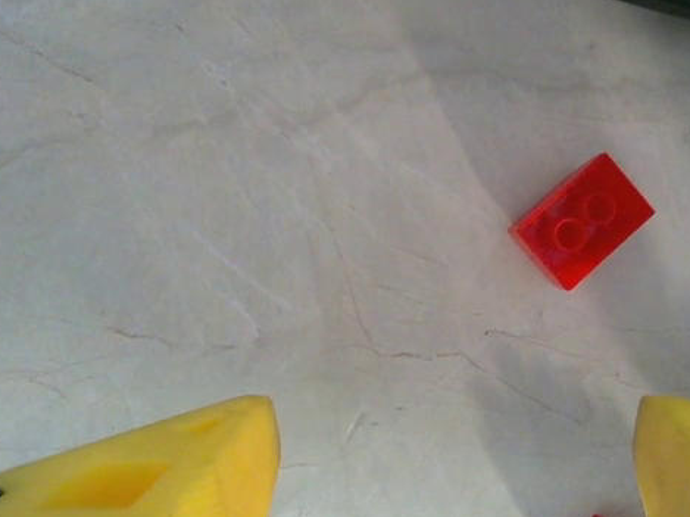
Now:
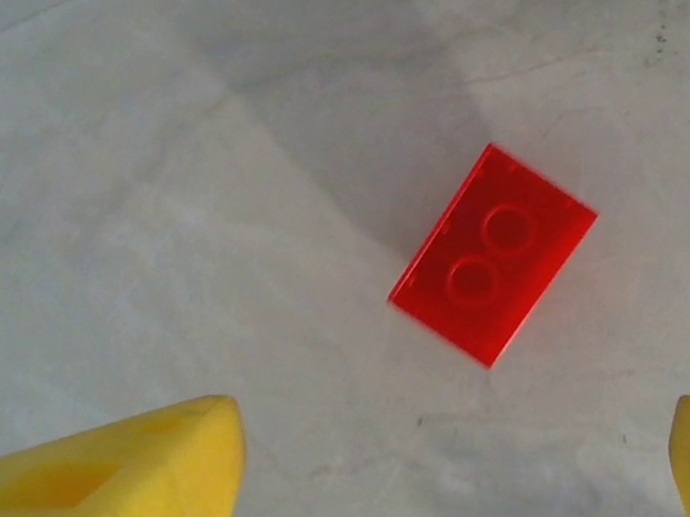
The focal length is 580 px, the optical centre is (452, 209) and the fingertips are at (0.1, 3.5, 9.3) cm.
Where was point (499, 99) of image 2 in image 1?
[597, 132]
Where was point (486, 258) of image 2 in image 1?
[582, 222]
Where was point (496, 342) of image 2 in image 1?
[574, 278]
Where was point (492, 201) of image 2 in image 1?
[594, 187]
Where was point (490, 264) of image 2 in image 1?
[583, 226]
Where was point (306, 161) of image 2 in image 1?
[461, 133]
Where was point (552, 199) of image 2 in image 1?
[630, 196]
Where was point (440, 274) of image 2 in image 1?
[551, 224]
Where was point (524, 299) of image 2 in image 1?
[598, 254]
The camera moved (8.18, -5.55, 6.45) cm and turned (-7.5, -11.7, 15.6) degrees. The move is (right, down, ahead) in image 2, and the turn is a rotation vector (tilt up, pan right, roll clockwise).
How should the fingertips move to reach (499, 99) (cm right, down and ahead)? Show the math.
In image 1: (597, 132)
Lens distortion: small
Without the rotation = (597, 132) rotated by (7.5, 11.7, -15.6) degrees = (696, -13)
Disparity in x = 696 − 499 = 197 px
Pixels from centre = 696 − 452 = 244 px
Depth = (focal length × move right − pixels from centre × move ahead) / disparity = (580 × 8.18 − 244 × 6.45) / 197 = (4744.4 − 1573.8) / 197 = 3170.6 / 197 = 16.1 cm
Right of the camera = (x − centre x) × depth / focal length = (499 − 452) × 16.1 / 580 = 1.3 cm
Down from the camera = (y − centre y) × depth / focal length = (99 − 209) × 16.1 / 580 = -3.1 cm
Offset = (right, down, depth) − fingertips = (1.3, -3.1, 16.1) − (0.1, 3.5, 9.3) = (1.2, -6.6, 6.8) cm
Between the fingers? no
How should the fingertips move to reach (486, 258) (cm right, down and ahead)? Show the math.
In image 1: (582, 222)
Lens distortion: small
Without the rotation = (582, 222) rotated by (7.5, 11.7, -15.6) degrees = (703, 89)
Disparity in x = 703 − 486 = 217 px
Pixels from centre = 703 − 452 = 251 px
Depth = (focal length × move right − pixels from centre × move ahead) / disparity = (580 × 8.18 − 251 × 6.45) / 217 = (4744.4 − 1618.95) / 217 = 3125.45 / 217 = 14.4 cm
Right of the camera = (x − centre x) × depth / focal length = (486 − 452) × 14.4 / 580 = 0.8 cm
Down from the camera = (y − centre y) × depth / focal length = (258 − 209) × 14.4 / 580 = 1.2 cm
Offset = (right, down, depth) − fingertips = (0.8, 1.2, 14.4) − (0.1, 3.5, 9.3) = (0.7, -2.3, 5.1) cm
Between the fingers? no
